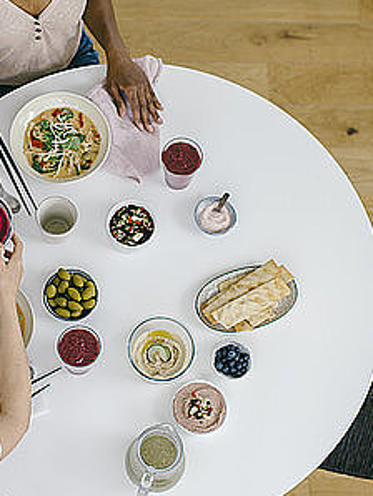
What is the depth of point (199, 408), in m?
1.73
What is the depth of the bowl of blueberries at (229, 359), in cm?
175.6
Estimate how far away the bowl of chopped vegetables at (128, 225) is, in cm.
186.3
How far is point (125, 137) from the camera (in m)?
1.93
